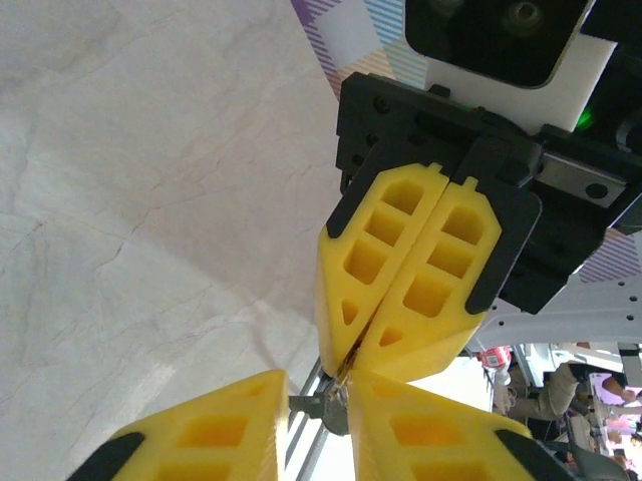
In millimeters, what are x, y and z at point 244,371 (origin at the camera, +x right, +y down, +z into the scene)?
(-67, 123, 372)

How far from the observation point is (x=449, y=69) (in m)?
0.134

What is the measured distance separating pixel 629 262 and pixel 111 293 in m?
0.813

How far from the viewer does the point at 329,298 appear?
10.9 cm

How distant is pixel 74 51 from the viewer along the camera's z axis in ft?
0.980

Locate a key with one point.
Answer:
[323,409]

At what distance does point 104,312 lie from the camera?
11.03 inches

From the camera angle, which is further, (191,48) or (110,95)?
(191,48)

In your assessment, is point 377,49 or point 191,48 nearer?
point 191,48

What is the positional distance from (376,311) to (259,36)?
48.7cm

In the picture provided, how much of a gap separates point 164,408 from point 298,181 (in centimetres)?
30.2

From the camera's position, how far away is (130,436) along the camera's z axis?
0.204 feet

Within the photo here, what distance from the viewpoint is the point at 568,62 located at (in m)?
0.105

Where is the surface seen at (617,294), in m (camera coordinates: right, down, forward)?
(0.287, 0.050, 0.370)

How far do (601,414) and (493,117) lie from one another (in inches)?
141.36

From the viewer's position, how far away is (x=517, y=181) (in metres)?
0.114

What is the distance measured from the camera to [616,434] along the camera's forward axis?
274.3 cm

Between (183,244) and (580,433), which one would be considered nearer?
(183,244)
